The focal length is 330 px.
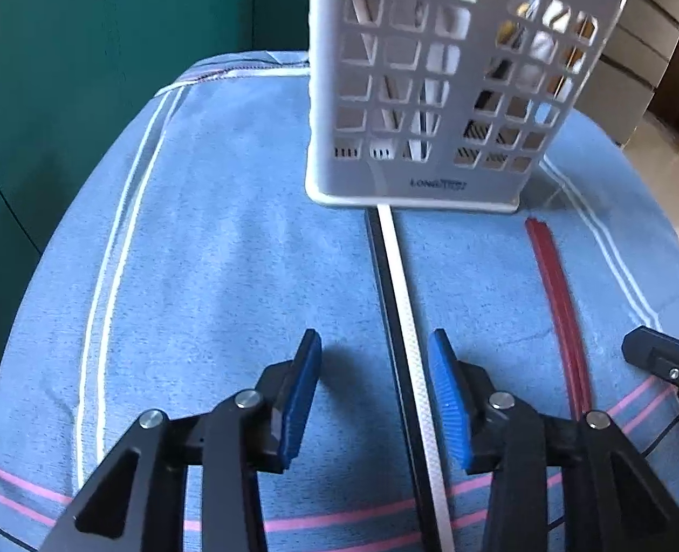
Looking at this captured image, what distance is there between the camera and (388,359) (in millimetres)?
130

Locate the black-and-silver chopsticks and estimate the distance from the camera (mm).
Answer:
(406, 342), 133 mm

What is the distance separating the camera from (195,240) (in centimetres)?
15.5

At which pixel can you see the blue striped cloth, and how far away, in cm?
(201, 256), 15.0 cm

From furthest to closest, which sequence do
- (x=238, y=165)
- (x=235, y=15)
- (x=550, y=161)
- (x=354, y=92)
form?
(x=235, y=15), (x=550, y=161), (x=238, y=165), (x=354, y=92)

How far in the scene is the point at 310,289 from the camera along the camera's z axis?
0.479 feet

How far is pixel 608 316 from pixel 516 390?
0.088m

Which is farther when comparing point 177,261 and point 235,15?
point 235,15

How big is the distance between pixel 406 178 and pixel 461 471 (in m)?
0.140

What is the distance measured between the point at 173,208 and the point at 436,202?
148 millimetres

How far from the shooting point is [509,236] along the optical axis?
0.581 feet

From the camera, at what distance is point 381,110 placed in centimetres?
13.2

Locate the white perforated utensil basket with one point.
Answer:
[449, 89]

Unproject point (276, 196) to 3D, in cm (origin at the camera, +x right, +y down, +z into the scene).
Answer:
(-3.5, -4.3, 17.7)

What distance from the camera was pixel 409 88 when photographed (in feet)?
0.395

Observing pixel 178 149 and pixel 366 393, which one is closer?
pixel 366 393

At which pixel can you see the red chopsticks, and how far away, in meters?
[557,288], 0.155 meters

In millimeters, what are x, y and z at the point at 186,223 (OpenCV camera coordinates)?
(-81, -27, 161)

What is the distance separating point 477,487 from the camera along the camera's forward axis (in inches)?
3.91

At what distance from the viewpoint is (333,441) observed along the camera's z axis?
0.110 metres

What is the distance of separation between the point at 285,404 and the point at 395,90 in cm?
12.6
